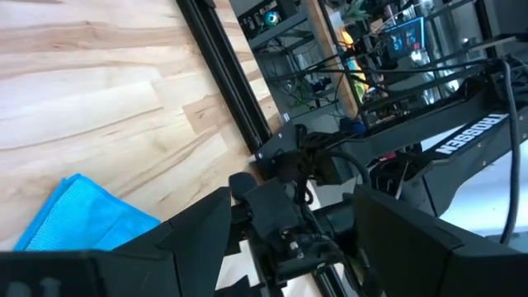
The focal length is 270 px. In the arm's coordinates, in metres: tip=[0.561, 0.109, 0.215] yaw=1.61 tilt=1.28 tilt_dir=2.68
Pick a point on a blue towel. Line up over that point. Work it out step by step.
Blue towel: pixel (85, 219)
Going straight down, the gripper lands at: (44, 267)
Error right in the picture: about 0.010 m
Error up in the picture: about 0.040 m
Picture right, in the arm's axes = (cos(yaw), sin(yaw)) = (cos(1.61), sin(1.61)) = (-0.039, 0.999)
Picture up, in the arm's axes = (-sin(yaw), cos(yaw)) = (-0.999, -0.039)
Move = error right * picture right + error up * picture up = 0.010 * (-0.039, 0.999) + 0.040 * (-0.999, -0.039) = (-0.040, 0.008) m
Target = tip + move = (0.561, 0.109) + (-0.040, 0.008) = (0.521, 0.117) m
Length of the move = sqrt((-0.040)^2 + 0.008^2) = 0.041 m
Lined up before moving (within 0.02 m)? 0.041 >= 0.02, so no
